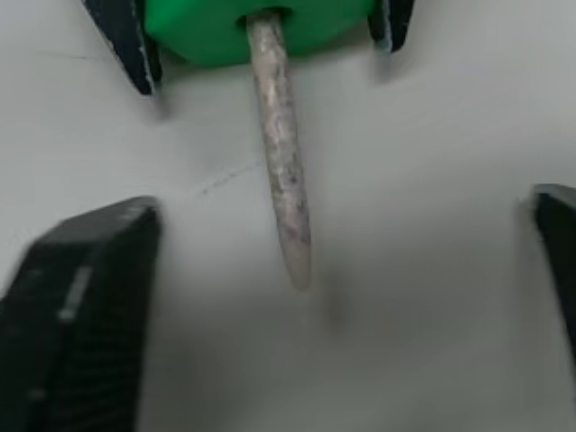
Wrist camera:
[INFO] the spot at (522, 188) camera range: 110 mm.
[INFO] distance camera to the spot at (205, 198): 106 mm.
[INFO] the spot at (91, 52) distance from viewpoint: 108 mm.
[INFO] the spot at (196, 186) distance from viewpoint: 106 mm.
